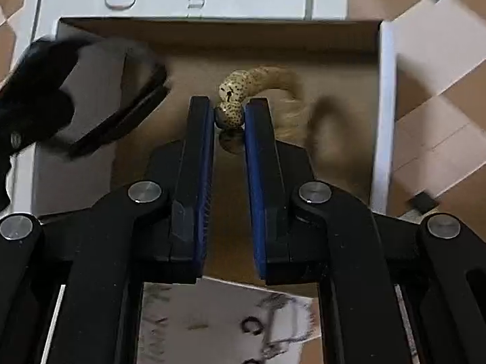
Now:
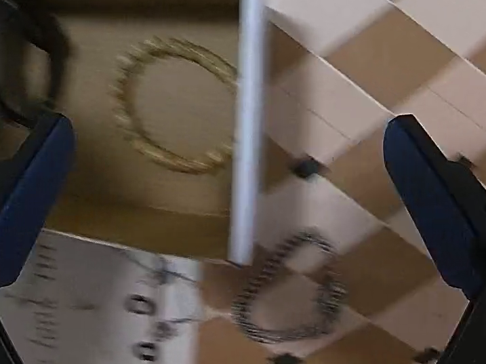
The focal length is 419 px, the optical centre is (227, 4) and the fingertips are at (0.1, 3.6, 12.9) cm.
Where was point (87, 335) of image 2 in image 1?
[196, 351]
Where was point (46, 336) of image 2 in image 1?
[156, 351]
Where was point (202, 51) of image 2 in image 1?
[318, 92]
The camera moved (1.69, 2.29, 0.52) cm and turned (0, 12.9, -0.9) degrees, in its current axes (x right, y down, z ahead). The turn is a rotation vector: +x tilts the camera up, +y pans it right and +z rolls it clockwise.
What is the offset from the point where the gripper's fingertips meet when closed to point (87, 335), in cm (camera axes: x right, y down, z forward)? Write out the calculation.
Match in image 1: (196, 351)
Lens distortion: too large to triangulate
Depth ~ 18.7 cm
Right of the camera ~ -8.7 cm
Down from the camera ~ 20.5 cm
From the fingertips = (right, down, depth) - fingertips = (-8.7, 20.5, 18.7) - (0.1, 3.6, 12.9) = (-8.8, 16.9, 5.8) cm
Between the fingers? no
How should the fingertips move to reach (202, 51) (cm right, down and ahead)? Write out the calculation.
Match in image 1: (318, 92)
Lens distortion: too large to triangulate
Depth ~ 22.0 cm
Right of the camera = (x - centre x) * depth / focal length = (202 - 227) * 22.0 / 419 = -1.3 cm
Down from the camera = (y - centre y) * depth / focal length = (51 - 4) * 22.0 / 419 = 2.5 cm
From the fingertips = (right, down, depth) - fingertips = (-1.3, 2.5, 22.0) - (0.1, 3.6, 12.9) = (-1.4, -1.1, 9.1) cm
Between the fingers? no
